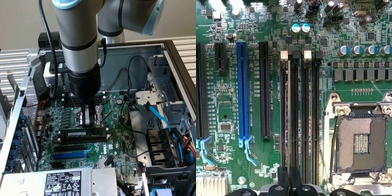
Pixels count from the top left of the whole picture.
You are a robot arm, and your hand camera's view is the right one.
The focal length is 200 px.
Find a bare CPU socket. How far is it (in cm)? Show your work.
Pixel: (361, 144)
Opposite edges: (360, 172), (362, 115)
Apparent span = √((362 - 360)² + (172 - 115)²) = 57 px
Physical span ≈ 5.8 cm
Distance from the camera = focal length · physical span / apparent span = 200 · 5.8 / 57 = 20.4 cm
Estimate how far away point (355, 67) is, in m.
0.20
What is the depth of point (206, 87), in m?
0.19
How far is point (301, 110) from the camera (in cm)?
19.6
